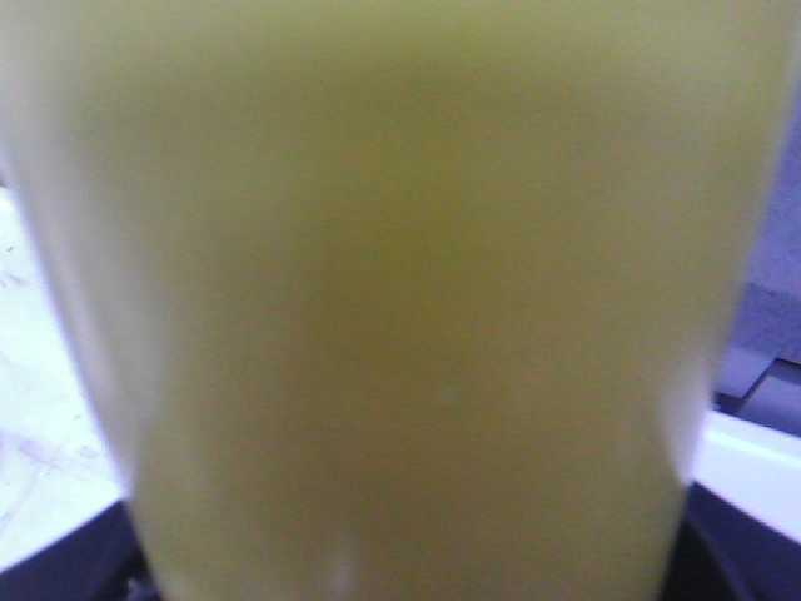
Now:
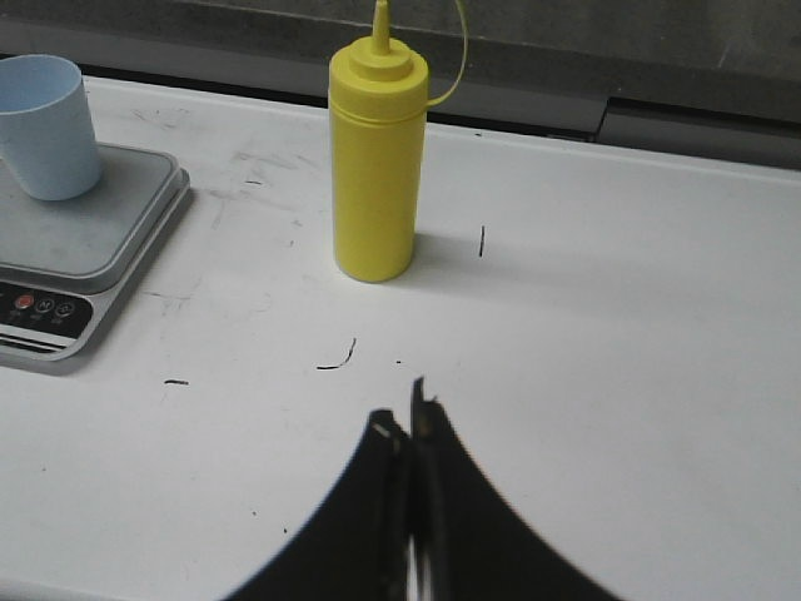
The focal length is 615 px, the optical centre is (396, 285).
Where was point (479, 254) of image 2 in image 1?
out of view
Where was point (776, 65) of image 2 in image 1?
out of view
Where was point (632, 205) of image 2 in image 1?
out of view
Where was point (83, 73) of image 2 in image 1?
out of view
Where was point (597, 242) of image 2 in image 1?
out of view
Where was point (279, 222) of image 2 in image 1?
hidden
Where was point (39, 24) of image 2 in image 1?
out of view
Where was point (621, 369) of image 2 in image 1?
out of view
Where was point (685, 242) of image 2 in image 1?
out of view
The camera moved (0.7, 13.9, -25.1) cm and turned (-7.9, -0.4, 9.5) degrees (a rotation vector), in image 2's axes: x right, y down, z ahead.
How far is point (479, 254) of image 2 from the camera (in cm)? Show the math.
Same point in image 1: out of view, so can't triangulate
Estimated depth ~ 50.8 cm
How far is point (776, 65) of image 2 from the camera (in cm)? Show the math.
Same point in image 1: out of view, so can't triangulate
Estimated depth ~ 55.6 cm
